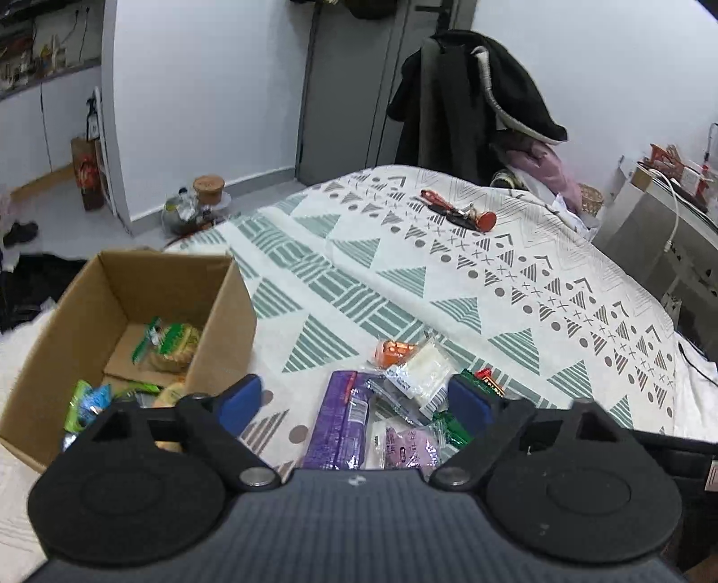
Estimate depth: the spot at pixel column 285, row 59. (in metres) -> roughly 1.196 m
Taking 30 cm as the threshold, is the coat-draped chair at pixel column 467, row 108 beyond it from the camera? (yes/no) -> yes
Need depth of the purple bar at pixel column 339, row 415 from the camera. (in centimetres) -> roughly 24.6 cm
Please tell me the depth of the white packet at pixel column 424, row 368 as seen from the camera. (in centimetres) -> roughly 27.9 cm
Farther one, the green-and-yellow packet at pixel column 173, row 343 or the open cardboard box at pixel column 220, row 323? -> the green-and-yellow packet
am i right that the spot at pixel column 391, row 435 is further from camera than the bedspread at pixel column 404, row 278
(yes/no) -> no
